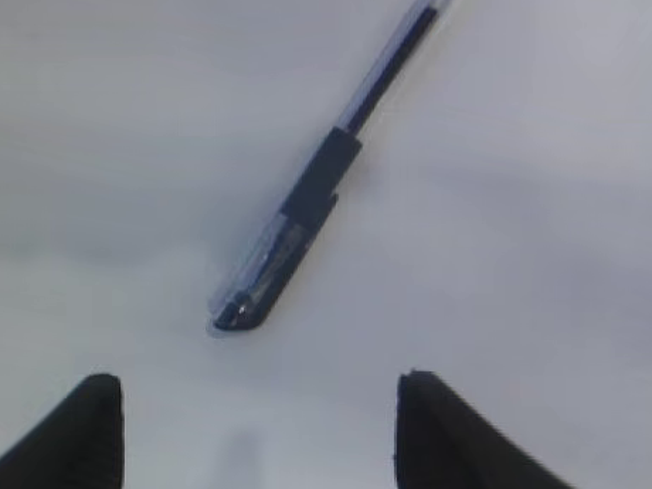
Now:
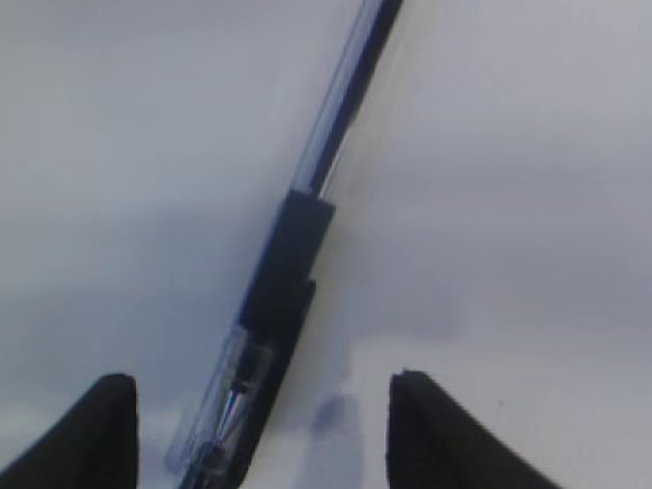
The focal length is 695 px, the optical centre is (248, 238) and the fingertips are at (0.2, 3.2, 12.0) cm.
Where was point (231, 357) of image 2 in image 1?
[271, 234]
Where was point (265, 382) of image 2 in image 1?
[291, 256]
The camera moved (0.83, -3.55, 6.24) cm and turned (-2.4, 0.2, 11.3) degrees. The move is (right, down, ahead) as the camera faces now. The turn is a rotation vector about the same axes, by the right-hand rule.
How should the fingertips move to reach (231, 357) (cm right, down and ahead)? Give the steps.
Same point in image 1: (271, 234)
Lens distortion: small
Corrected for the turn = (271, 234) rotated by (2.4, -0.2, -11.3) degrees = (265, 201)
Disparity in y = 201 − 357 = -156 px
Pixels from centre = 201 − 238 = -37 px
Depth = (focal length × move down − pixels from centre × move ahead) ÷ disparity = (695 × (-3.55) − (-37) × 6.24) ÷ (-156) = (-2467.25 − (-230.88)) ÷ (-156) = -2236.37 ÷ (-156) = 14.3 cm
Right of the camera = (x − centre x) × depth ÷ focal length = (231 − 248) × 14.3 ÷ 695 = -0.3 cm
Down from the camera = (y − centre y) × depth ÷ focal length = (357 − 238) × 14.3 ÷ 695 = 2.4 cm
From the fingertips = (right, down, depth) − fingertips = (-0.3, 2.4, 14.3) − (0.2, 3.2, 12.0) = (-0.5, -0.8, 2.3) cm
Between the fingers? no
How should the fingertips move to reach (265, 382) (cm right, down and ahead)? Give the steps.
Same point in image 1: (291, 256)
Lens distortion: small
Corrected for the turn = (291, 256) rotated by (2.4, -0.2, -11.3) degrees = (288, 219)
Disparity in y = 219 − 382 = -163 px
Pixels from centre = 219 − 238 = -19 px
Depth = (focal length × move down − pixels from centre × move ahead) ÷ disparity = (695 × (-3.55) − (-19) × 6.24) ÷ (-163) = (-2467.25 − (-118.56)) ÷ (-163) = -2348.69 ÷ (-163) = 14.4 cm
Right of the camera = (x − centre x) × depth ÷ focal length = (265 − 248) × 14.4 ÷ 695 = 0.4 cm
Down from the camera = (y − centre y) × depth ÷ focal length = (382 − 238) × 14.4 ÷ 695 = 3.0 cm
From the fingertips = (right, down, depth) − fingertips = (0.4, 3.0, 14.4) − (0.2, 3.2, 12.0) = (0.2, -0.2, 2.4) cm
Between the fingers? no
